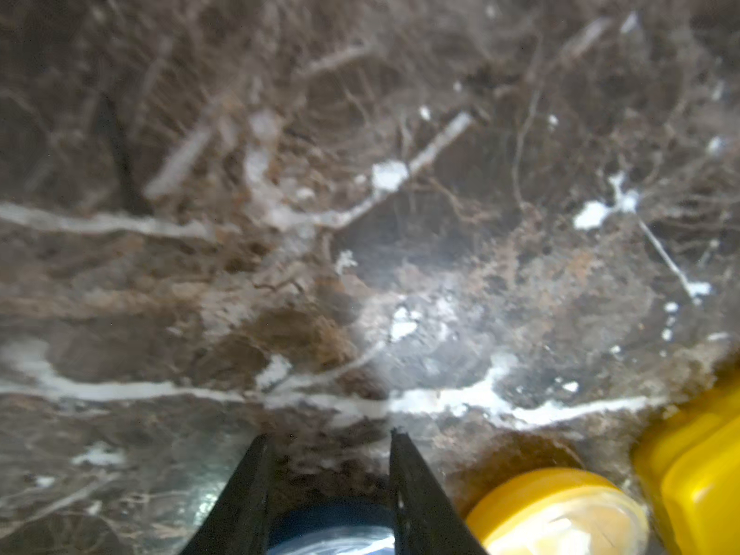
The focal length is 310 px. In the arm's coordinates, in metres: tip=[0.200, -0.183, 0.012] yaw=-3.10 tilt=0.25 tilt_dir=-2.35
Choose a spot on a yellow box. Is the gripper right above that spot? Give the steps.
Yellow box: pixel (693, 478)
Where the gripper would land: (327, 441)
Error right in the image ≈ 0.130 m
Error up in the image ≈ -0.021 m
Image right, in the arm's axes = (cos(yaw), sin(yaw)) = (cos(-3.10), sin(-3.10)) = (-0.999, -0.042)
Image up, in the arm's axes = (-sin(yaw), cos(yaw)) = (0.042, -0.999)
Move = error right * image right + error up * image up = 0.130 * (-0.999, -0.042) + (-0.021) * (0.042, -0.999) = (-0.131, 0.016) m
Target = tip + move = (0.200, -0.183) + (-0.131, 0.016) = (0.069, -0.167) m
Length of the move = sqrt((-0.131)^2 + 0.016^2) = 0.132 m
Lined up (within 0.02 m)? 0.132 >= 0.02, so no
